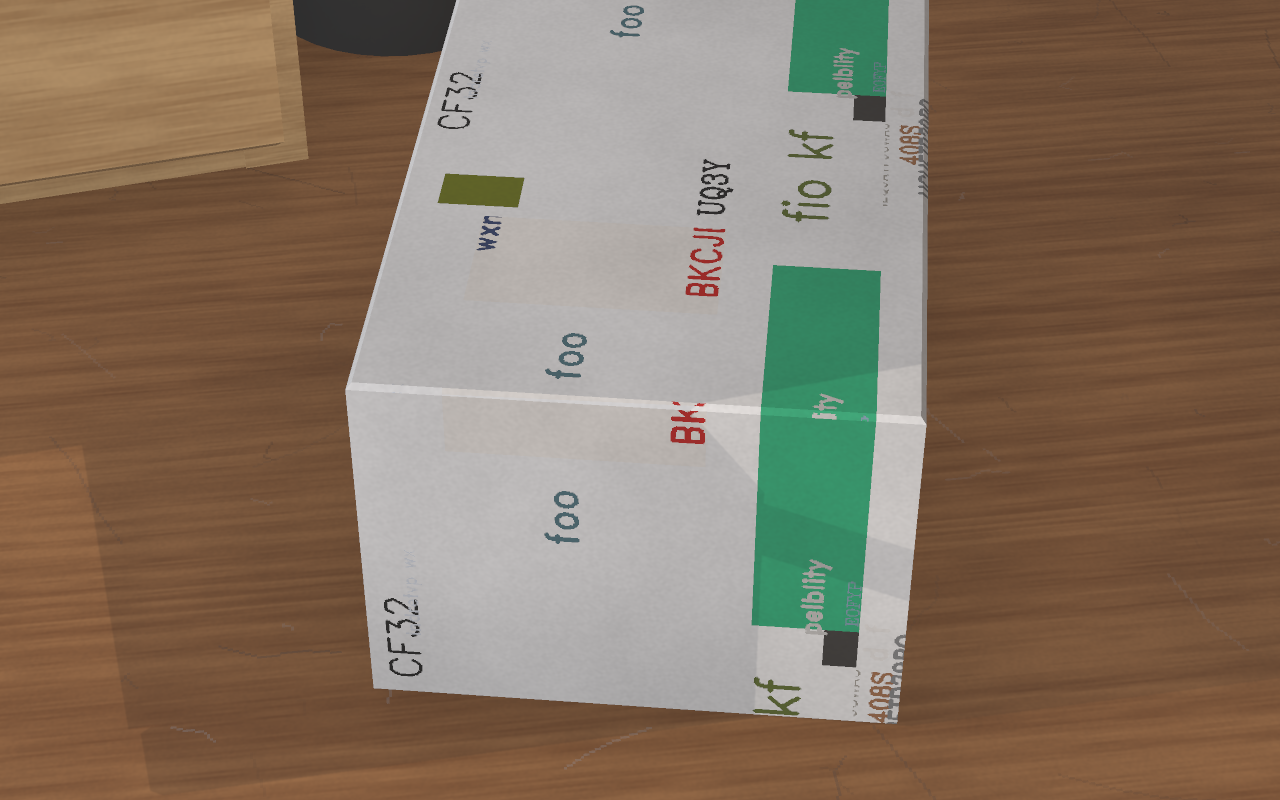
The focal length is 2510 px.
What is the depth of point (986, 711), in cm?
39.1
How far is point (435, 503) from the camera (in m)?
0.367
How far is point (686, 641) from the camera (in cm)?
38.1
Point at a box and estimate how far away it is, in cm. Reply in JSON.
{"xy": [653, 359], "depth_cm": 35.9}
